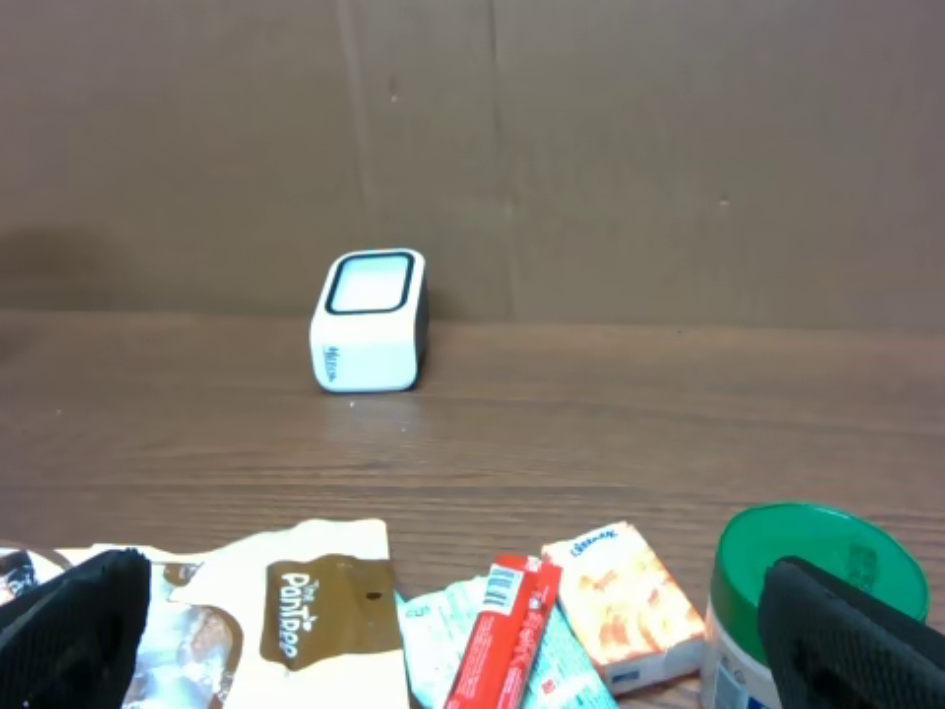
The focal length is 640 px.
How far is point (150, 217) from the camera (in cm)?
75.0
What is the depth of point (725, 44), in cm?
49.7
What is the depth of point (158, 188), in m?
0.728
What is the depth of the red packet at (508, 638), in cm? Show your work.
True size ~ 2.8 cm
Opposite edges: (473, 627), (536, 648)
Size in pixels = sqrt((536 - 473)**2 + (648 - 627)**2) = 66 px
Depth = focal length * true size / size in pixels = 640 * 2.8 / 66 = 27.2 cm
